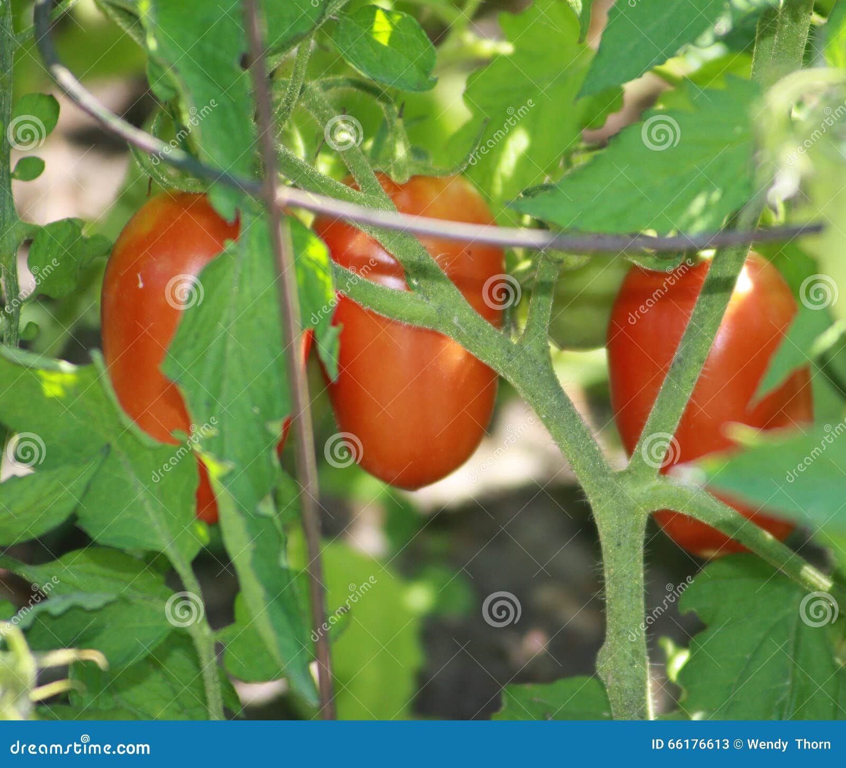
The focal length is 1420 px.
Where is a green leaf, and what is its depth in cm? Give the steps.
Location: (252, 414)
Edge pixels: (242, 215), (306, 698)
Size in the image = √((306 − 242)² + (698 − 215)²) = 487 px
Real size ≈ 8.6 cm
Distance = focal length × real size ÷ size in the image = 1420 × 8.6 ÷ 487 = 25.1 cm
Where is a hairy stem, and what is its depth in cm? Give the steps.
Location: (201, 641)
Edge pixels: (180, 555), (220, 719)
Size in the image = √((220 − 180)² + (719 − 555)²) = 169 px
Real size ≈ 3.5 cm
Distance = focal length × real size ÷ size in the image = 1420 × 3.5 ÷ 169 = 29.4 cm
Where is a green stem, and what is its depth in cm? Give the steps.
Location: (693, 348)
Edge pixels: (640, 474), (759, 195)
Size in the image = √((759 − 640)² + (474 − 195)²) = 303 px
Real size ≈ 6.6 cm
Distance = focal length × real size ÷ size in the image = 1420 × 6.6 ÷ 303 = 30.9 cm
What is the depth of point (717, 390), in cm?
33.6
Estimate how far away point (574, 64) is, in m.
0.351
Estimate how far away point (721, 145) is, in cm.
25.7
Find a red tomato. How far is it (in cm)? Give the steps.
Location: (157, 312)
Edge pixels: (163, 195), (198, 515)
Size in the image = √((198 − 163)² + (515 − 195)²) = 322 px
Real size ≈ 7.2 cm
Distance = focal length × real size ÷ size in the image = 1420 × 7.2 ÷ 322 = 31.8 cm
